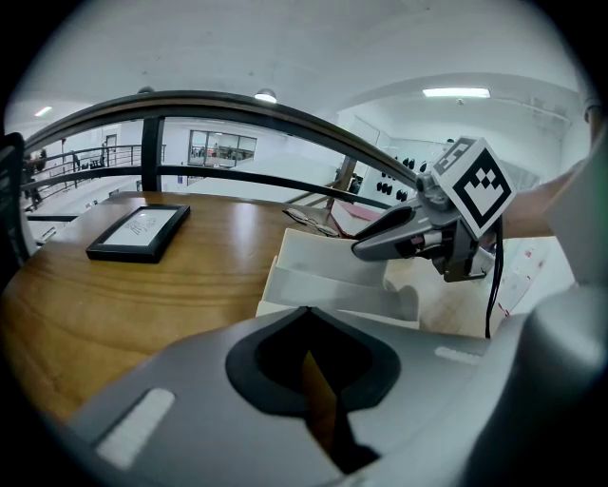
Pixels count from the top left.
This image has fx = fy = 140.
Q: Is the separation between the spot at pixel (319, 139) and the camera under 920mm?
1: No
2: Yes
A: 2
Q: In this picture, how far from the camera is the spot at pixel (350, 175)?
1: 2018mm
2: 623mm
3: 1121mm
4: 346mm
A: 1
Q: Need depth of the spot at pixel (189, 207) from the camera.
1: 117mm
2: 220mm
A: 2
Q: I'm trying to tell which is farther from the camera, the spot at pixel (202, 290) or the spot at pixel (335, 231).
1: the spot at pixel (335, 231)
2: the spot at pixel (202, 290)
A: 1
